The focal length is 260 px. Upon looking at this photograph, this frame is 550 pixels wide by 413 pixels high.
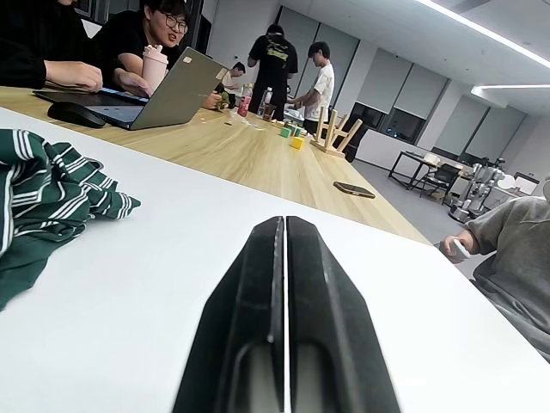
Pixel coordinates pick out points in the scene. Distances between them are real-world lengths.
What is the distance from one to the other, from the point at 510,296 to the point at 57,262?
1.137 m

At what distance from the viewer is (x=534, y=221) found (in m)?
0.847

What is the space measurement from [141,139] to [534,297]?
1.204m

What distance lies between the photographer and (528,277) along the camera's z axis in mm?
814

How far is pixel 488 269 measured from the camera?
90.7 centimetres

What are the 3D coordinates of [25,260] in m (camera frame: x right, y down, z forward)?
(-0.202, 0.033, 0.208)

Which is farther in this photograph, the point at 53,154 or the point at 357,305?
the point at 53,154

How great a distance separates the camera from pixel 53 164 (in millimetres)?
231

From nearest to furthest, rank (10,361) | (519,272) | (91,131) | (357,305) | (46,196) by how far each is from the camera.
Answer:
(357,305), (10,361), (46,196), (91,131), (519,272)

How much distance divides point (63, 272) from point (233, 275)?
0.768ft

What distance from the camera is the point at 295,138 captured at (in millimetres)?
1382

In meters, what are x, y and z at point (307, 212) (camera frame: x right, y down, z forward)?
(0.070, -0.015, 0.575)

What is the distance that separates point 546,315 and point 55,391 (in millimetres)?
1135

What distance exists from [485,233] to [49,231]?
1.212 meters

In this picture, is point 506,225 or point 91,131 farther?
point 506,225

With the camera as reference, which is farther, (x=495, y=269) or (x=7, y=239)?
(x=495, y=269)

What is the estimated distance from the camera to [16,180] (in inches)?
7.94

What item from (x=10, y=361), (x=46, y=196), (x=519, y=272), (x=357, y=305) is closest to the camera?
(x=357, y=305)

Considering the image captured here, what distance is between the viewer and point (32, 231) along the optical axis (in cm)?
22.4

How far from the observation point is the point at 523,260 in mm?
836

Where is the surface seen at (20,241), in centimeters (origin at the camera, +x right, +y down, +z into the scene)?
(-21.0, 1.9, 21.2)

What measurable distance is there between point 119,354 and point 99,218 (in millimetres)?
172

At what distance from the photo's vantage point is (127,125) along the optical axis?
63.3 centimetres
